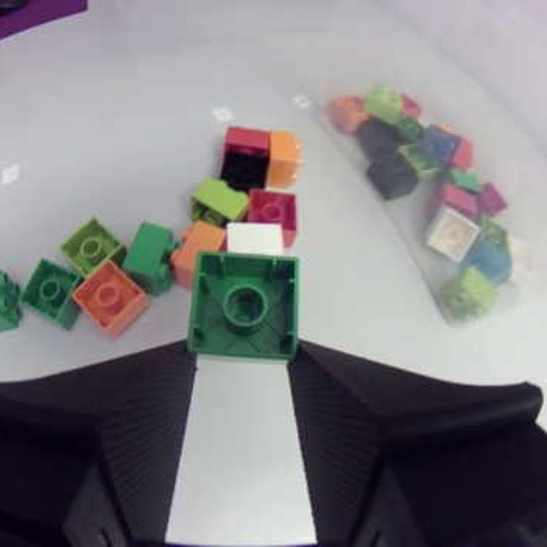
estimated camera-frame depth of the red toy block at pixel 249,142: 23.8 cm
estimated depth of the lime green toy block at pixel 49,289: 18.2 cm
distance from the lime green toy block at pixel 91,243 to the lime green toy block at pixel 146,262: 4.6 cm
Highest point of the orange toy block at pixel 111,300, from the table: 2.4 cm
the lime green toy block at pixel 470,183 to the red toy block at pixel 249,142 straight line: 15.0 cm
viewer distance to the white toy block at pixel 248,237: 19.8 cm
